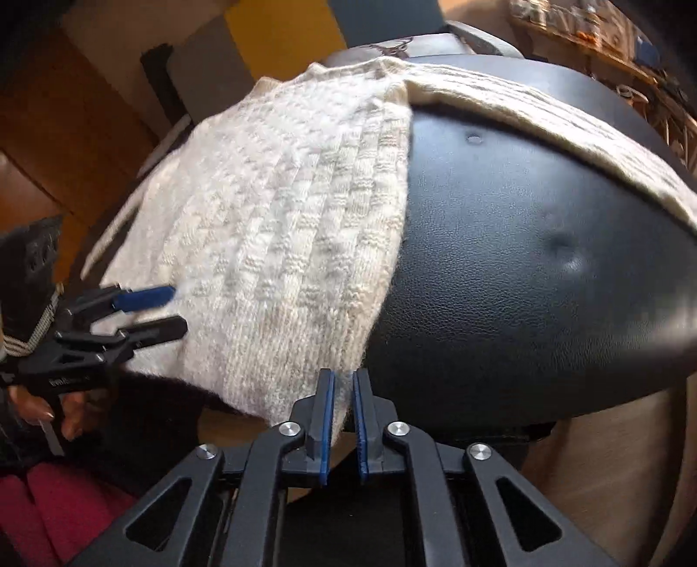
Find a black leather ottoman and give the pixel.
Answer: x=523, y=262
